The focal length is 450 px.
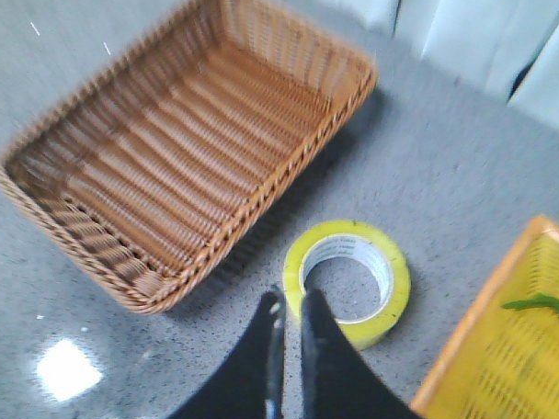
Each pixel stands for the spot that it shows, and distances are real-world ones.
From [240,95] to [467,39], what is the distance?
25.5 centimetres

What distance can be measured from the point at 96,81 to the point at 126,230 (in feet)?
0.526

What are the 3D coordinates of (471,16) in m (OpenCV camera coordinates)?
(0.190, -0.192, 0.443)

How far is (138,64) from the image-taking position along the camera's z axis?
499mm

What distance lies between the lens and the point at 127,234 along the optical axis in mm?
455

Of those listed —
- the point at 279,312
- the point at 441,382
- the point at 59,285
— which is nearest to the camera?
the point at 279,312

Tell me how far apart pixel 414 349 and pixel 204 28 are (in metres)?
0.423

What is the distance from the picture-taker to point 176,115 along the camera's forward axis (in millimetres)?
521

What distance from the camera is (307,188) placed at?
48.4 centimetres

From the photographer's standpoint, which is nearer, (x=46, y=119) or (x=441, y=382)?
(x=441, y=382)

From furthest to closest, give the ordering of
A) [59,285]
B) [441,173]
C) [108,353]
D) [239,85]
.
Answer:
[239,85], [441,173], [59,285], [108,353]

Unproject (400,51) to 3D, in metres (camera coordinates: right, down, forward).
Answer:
(0.151, -0.197, 0.560)

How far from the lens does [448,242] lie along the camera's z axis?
0.449 metres

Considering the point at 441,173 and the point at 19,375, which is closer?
the point at 19,375

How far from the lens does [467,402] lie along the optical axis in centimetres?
37.3

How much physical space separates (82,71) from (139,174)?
0.187m

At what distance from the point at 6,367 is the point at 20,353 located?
15mm

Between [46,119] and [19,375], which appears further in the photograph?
[46,119]

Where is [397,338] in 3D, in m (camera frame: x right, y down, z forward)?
(0.107, 0.117, 0.411)

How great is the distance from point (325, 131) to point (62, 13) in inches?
17.11

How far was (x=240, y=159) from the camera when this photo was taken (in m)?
0.489

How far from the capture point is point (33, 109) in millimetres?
547

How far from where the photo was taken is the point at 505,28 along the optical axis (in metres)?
0.431
